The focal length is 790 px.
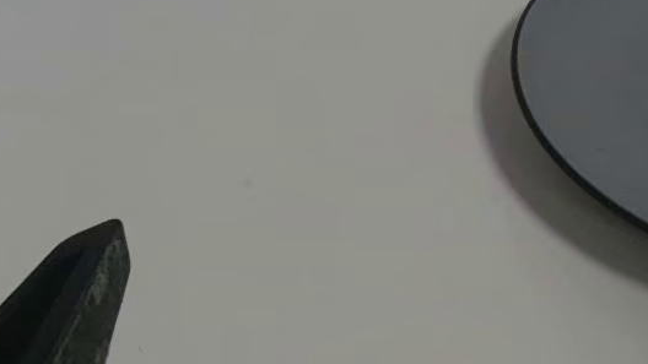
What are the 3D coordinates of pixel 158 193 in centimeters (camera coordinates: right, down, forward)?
(-6.7, 0.5, 32.4)

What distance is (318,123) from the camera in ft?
1.117

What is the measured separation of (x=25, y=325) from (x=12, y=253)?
9.18 inches

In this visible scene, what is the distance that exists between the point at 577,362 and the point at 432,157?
0.105 meters

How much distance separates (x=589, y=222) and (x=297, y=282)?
10.8cm

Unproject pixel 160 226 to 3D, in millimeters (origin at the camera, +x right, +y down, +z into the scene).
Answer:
(-64, 18, 311)

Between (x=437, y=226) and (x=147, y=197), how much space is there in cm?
11.7

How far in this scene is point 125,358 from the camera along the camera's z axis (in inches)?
10.62

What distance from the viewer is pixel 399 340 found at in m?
0.260

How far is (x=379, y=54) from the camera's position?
0.368 m

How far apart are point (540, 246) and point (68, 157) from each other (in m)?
0.201

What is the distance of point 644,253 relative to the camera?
271 mm

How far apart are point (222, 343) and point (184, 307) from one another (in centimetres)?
2.3

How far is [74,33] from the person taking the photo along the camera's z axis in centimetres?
41.3

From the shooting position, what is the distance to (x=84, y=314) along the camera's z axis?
0.332 feet

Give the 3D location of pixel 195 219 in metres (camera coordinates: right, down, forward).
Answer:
(-0.050, 0.015, 0.310)

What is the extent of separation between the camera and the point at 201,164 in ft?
1.087

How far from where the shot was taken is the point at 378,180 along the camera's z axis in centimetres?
31.2
